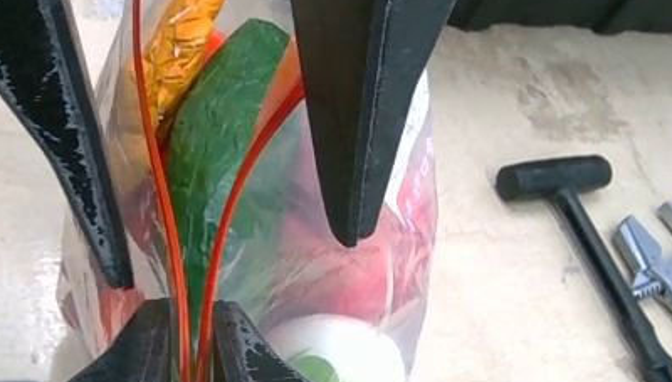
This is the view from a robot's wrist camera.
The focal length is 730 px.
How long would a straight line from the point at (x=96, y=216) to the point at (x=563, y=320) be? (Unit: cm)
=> 36.3 cm
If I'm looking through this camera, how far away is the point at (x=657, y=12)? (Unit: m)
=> 0.591 m
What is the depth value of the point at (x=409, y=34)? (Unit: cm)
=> 11.6 cm
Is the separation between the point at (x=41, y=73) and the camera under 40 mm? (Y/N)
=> N
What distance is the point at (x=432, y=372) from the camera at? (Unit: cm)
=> 39.3 cm
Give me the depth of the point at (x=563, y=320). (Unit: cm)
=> 43.8 cm
